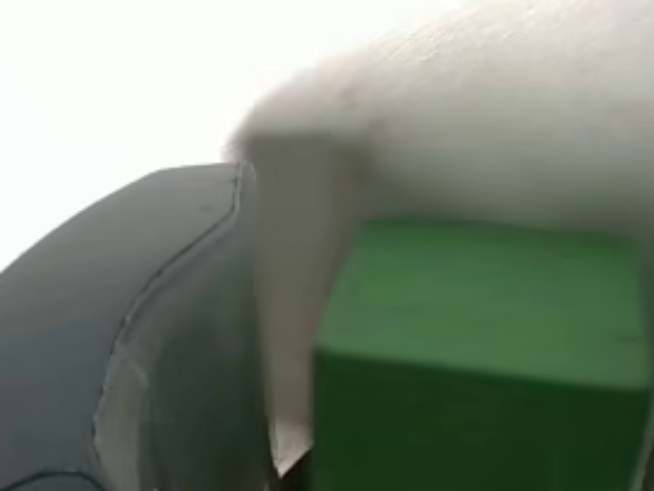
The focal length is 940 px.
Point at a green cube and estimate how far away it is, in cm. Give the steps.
Location: (485, 360)
Opposite edges: (314, 377), (651, 390)
Size in pixels = sqrt((651 - 314)**2 + (390 - 377)**2) = 337 px
Real size ~ 4.0 cm
Depth = focal length * real size / size in pixels = 940 * 4.0 / 337 = 11.2 cm
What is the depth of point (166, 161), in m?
0.15
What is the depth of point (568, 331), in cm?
11.7
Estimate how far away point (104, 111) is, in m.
0.15
